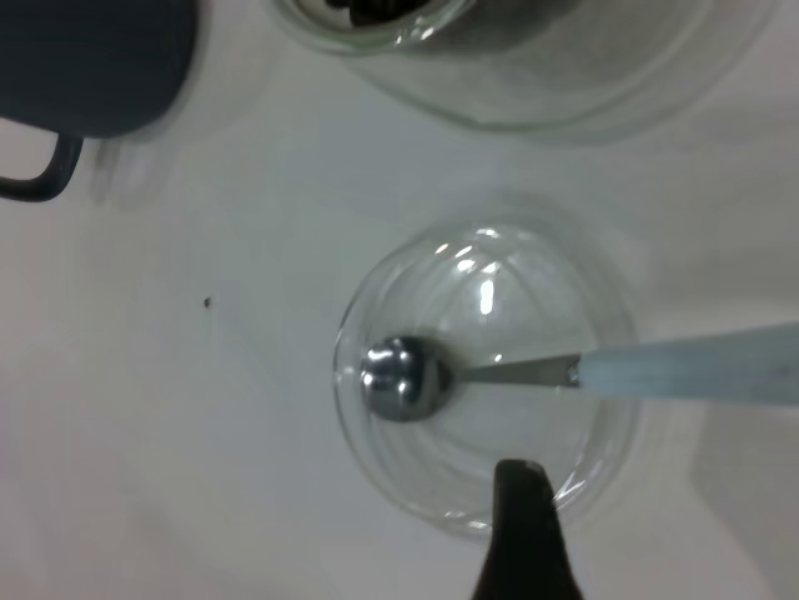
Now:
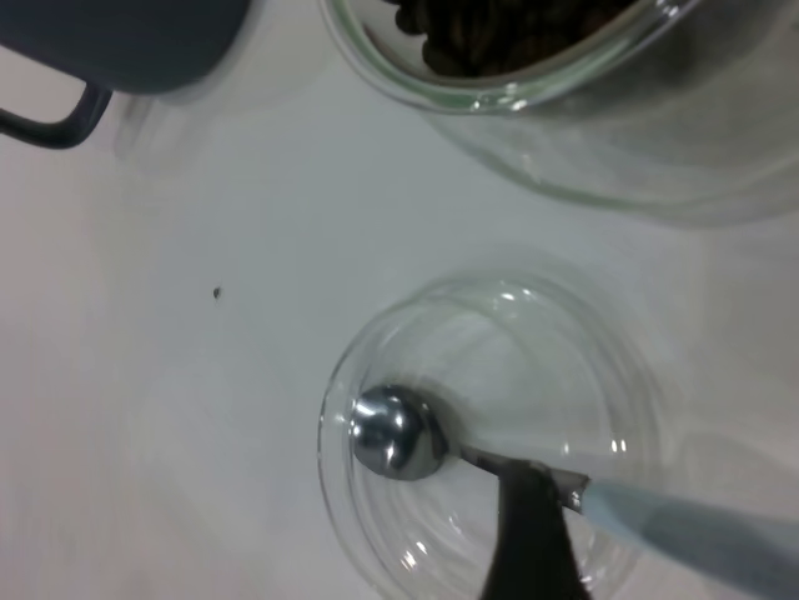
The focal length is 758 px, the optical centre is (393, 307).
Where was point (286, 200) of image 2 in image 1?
[264, 201]
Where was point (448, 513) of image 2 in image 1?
[465, 442]
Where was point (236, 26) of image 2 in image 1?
[189, 57]
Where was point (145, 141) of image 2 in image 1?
[120, 181]
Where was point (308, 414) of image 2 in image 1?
[321, 388]
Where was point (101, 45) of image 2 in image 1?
[70, 91]
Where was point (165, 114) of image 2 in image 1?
[135, 152]
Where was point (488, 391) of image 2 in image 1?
[480, 323]
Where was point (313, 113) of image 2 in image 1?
[275, 117]
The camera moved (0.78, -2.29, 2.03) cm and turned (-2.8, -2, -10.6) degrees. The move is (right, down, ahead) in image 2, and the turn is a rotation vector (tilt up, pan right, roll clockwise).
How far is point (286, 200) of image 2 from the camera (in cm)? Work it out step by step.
Match in image 1: (264, 201)
Lens distortion: small
With the camera's turn undone = (264, 201) rotated by (2.8, 2, 10.6) degrees = (315, 144)
Disparity in y = 144 - 200 = -56 px
Pixels from centre = 144 - 307 = -163 px
Depth = (focal length * move down - pixels from centre * move ahead) / disparity = (758 * (-2.29) - (-163) * 2.03) / (-56) = (-1735.82 - (-330.89)) / (-56) = -1404.93 / (-56) = 25.1 cm
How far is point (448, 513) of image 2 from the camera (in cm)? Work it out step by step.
Match in image 1: (465, 442)
Lens distortion: small
With the camera's turn undone = (465, 442) rotated by (2.8, 2, 10.6) degrees = (468, 418)
Disparity in y = 418 - 513 = -95 px
Pixels from centre = 418 - 307 = 111 px
Depth = (focal length * move down - pixels from centre * move ahead) / disparity = (758 * (-2.29) - 111 * 2.03) / (-95) = (-1735.82 - 225.33) / (-95) = -1961.15 / (-95) = 20.6 cm
